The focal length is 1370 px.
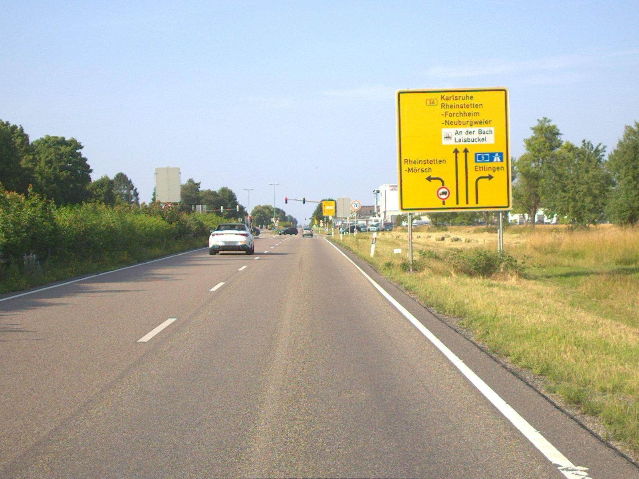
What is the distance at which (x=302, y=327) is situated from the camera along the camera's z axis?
62.2 ft

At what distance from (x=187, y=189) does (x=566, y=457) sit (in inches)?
2815

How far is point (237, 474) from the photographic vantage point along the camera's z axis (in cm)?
819

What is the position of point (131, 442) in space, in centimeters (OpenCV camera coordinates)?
(-129, 138, 942)

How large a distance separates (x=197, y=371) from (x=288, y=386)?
1505 mm

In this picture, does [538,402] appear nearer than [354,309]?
Yes

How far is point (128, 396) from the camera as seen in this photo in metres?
11.6

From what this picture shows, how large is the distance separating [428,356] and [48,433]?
6317 millimetres

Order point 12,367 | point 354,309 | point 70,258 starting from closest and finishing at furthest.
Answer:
1. point 12,367
2. point 354,309
3. point 70,258

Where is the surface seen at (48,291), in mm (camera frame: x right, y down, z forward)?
(-5513, 1056, 27795)

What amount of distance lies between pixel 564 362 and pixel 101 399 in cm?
562

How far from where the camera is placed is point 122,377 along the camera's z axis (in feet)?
42.5

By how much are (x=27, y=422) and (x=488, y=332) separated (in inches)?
376

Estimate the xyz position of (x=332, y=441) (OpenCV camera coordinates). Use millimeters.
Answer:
(84, 1356, 9265)

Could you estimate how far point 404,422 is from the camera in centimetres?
1030

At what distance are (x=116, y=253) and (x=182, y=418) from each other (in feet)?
106

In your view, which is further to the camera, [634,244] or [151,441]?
[634,244]

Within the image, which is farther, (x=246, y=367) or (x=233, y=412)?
(x=246, y=367)

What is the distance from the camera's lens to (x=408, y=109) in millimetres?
36518

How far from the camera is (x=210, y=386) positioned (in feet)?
40.6

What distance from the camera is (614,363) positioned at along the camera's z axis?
14.5 metres

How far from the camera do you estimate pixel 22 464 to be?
843cm

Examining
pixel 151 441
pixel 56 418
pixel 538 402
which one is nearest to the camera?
pixel 151 441
